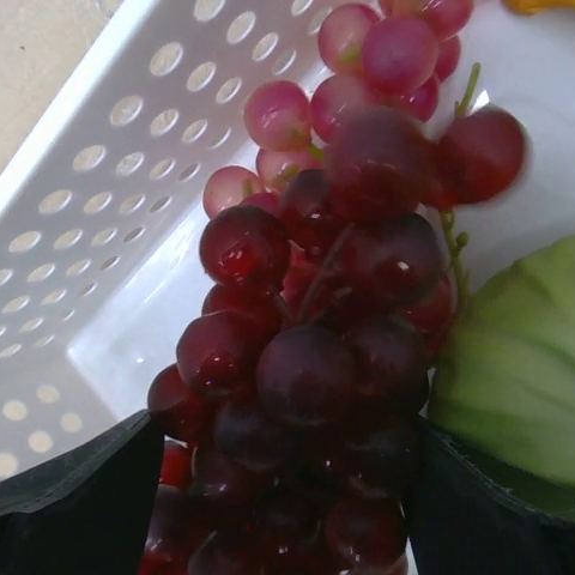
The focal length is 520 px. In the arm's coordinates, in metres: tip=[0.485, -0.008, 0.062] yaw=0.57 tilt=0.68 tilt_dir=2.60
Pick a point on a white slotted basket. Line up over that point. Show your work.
White slotted basket: at (23, 353)
Where the gripper would land: (276, 422)
Gap right in the image ≈ -0.104 m
Gap up in the image ≈ 0.008 m
Image right, in the arm's axes = (cos(yaw), sin(yaw)) = (cos(0.57), sin(0.57)) = (0.842, 0.540)
Image up, in the arm's axes = (-sin(yaw), cos(yaw)) = (-0.540, 0.842)
Move = gap right · image right + gap up · image up = -0.104 · (0.842, 0.540) + 0.008 · (-0.540, 0.842) = (-0.092, -0.049) m
Target = tip + move = (0.485, -0.008) + (-0.092, -0.049) = (0.393, -0.057) m
Distance to move = √((-0.092)² + (-0.049)²) = 0.104 m
Lined up before moving (within 0.02 m)? 0.104 ≥ 0.02, so no
